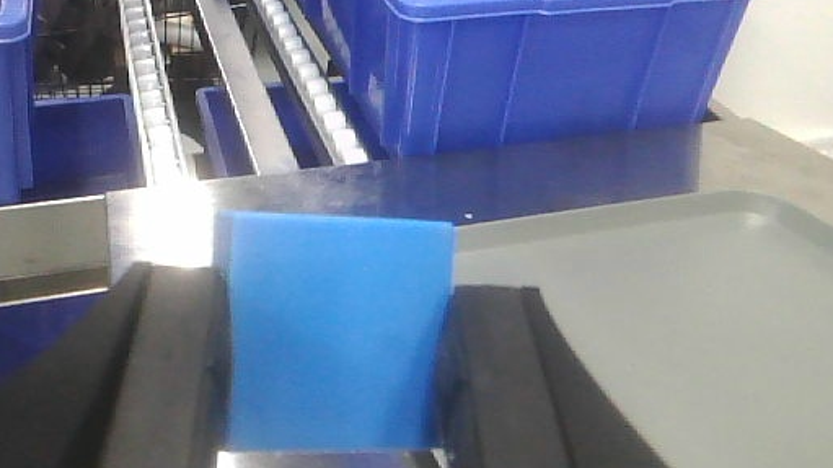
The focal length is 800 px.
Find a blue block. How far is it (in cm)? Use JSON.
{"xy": [334, 328], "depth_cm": 11.7}
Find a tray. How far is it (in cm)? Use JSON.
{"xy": [680, 343], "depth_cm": 46.9}
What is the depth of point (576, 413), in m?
0.090
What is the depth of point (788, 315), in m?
0.494
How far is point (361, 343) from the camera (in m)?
0.117
